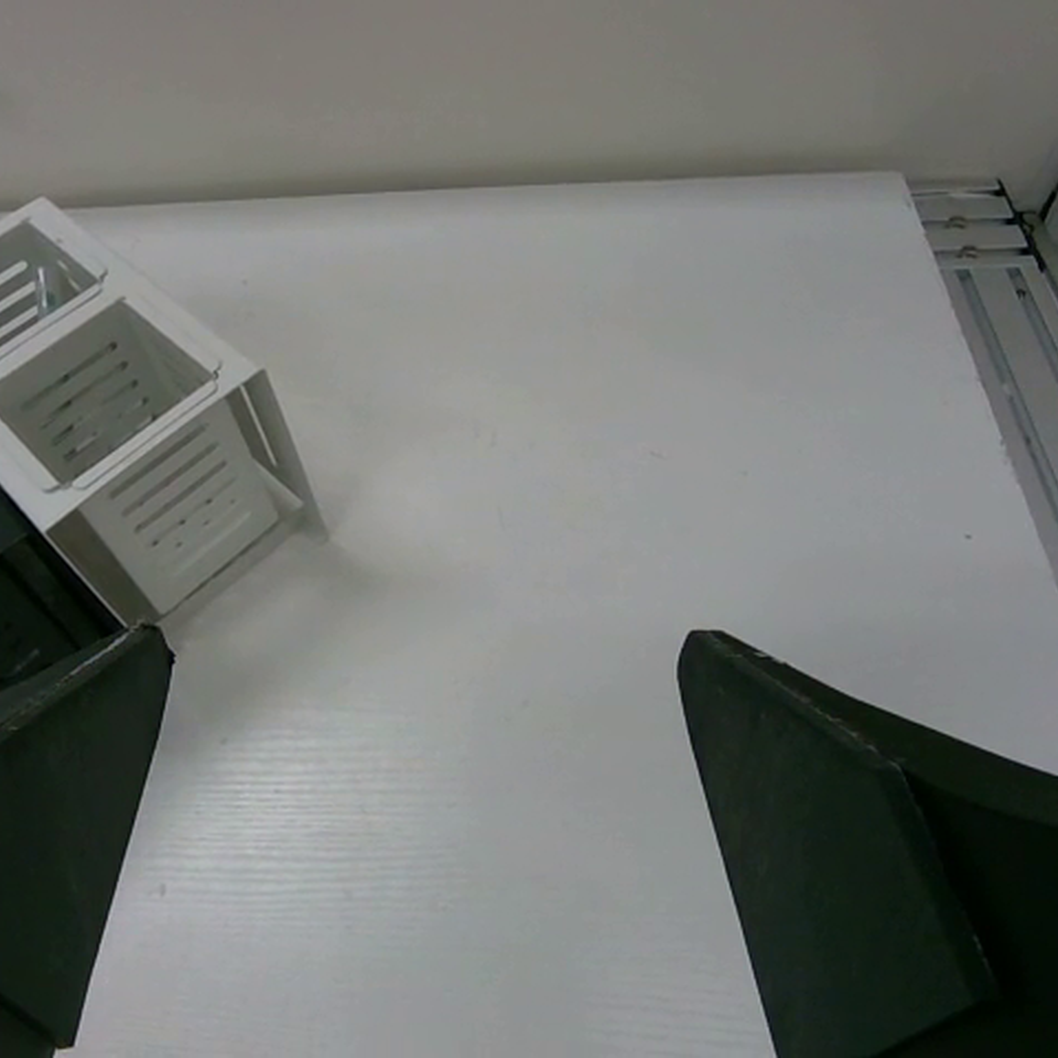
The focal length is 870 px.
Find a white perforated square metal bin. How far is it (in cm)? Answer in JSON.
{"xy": [65, 424], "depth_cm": 40.1}
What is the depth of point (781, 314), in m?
0.511
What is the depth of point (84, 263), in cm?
40.0
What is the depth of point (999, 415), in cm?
47.4
